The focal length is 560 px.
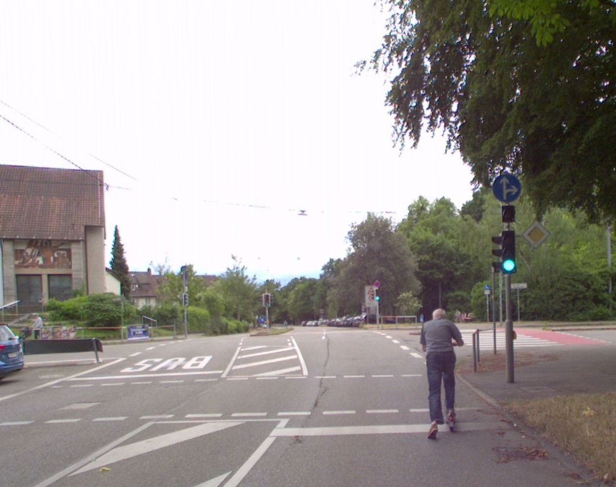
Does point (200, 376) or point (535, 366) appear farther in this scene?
point (200, 376)

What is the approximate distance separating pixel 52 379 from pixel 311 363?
6830 millimetres

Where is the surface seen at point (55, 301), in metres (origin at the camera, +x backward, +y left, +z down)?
(-39.44, 16.27, 4.00)

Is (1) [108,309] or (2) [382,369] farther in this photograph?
(1) [108,309]

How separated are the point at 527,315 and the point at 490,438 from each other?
123ft

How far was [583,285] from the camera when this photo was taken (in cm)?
3849

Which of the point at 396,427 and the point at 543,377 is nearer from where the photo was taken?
the point at 396,427

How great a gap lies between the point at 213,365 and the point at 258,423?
939cm

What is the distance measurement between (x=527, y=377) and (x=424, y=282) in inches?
2029

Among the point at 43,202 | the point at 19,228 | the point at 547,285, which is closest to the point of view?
the point at 547,285

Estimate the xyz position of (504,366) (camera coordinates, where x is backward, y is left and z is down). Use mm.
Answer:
(-13755, -5184, 3157)

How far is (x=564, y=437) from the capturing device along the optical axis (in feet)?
17.9

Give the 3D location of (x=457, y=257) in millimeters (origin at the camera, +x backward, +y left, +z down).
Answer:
(-59781, -16728, 1480)

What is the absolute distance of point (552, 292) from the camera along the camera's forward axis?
130 ft

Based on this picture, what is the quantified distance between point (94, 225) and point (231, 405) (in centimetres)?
4089

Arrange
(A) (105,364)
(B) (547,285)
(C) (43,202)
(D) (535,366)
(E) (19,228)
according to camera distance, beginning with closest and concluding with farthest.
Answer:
1. (D) (535,366)
2. (A) (105,364)
3. (B) (547,285)
4. (E) (19,228)
5. (C) (43,202)

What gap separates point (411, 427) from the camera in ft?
23.3

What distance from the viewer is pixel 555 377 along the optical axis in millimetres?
10803

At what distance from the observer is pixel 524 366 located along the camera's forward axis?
1342cm

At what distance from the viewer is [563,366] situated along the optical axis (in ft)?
42.0

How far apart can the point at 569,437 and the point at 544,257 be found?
36.7 meters

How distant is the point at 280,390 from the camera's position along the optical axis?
11.1 m

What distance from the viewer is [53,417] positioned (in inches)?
363
